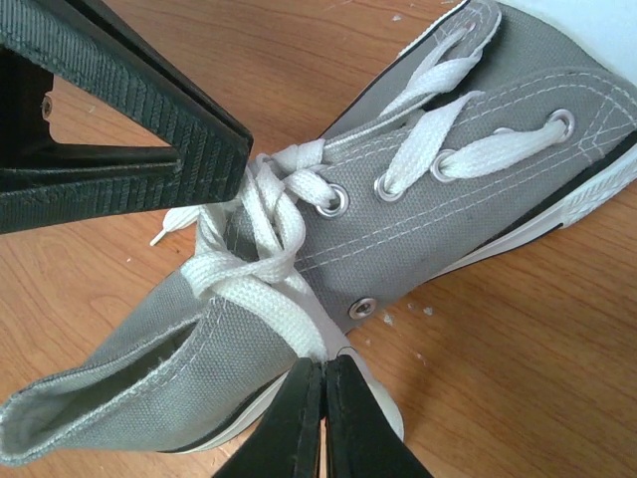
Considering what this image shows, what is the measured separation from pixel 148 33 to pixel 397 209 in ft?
0.752

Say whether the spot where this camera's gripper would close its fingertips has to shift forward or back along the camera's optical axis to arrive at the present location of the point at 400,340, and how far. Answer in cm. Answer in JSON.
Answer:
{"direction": "forward", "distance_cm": 5.2}

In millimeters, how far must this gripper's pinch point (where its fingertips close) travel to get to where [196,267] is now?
42

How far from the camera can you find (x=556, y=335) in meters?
0.132

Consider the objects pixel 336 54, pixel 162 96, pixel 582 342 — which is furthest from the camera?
pixel 336 54

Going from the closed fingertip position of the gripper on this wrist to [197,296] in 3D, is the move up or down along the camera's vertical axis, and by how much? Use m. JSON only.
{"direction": "up", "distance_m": 0.019}

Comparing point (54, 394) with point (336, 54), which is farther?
point (336, 54)

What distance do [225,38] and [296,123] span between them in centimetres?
8.0

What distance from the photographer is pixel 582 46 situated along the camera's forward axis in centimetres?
11.0

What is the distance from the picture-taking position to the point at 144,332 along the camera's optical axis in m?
0.113

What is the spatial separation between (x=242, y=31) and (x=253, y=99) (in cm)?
4.9

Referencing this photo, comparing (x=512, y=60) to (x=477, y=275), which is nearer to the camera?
(x=512, y=60)

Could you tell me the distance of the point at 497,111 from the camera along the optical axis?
10.4 centimetres

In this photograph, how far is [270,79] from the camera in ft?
0.668

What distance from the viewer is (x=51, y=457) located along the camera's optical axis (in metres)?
0.184

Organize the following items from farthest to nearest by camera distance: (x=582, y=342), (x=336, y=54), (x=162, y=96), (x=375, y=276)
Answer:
(x=336, y=54)
(x=582, y=342)
(x=375, y=276)
(x=162, y=96)

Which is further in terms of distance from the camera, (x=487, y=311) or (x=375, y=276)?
(x=487, y=311)

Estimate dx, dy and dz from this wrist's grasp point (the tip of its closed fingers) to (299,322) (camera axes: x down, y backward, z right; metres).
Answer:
(-0.013, -0.001, -0.006)

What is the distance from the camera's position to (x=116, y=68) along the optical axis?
78mm

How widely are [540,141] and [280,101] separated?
0.132 metres

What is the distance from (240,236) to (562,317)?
0.367ft

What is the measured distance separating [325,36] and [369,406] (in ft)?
0.619

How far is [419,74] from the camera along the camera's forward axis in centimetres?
12.8

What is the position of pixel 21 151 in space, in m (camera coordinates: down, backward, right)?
(-0.023, -0.105, -0.081)

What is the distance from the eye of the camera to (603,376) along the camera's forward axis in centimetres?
12.4

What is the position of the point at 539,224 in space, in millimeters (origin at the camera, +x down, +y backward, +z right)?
(-4, -120, 69)

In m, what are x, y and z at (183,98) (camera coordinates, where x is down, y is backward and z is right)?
(-0.032, -0.087, -0.031)
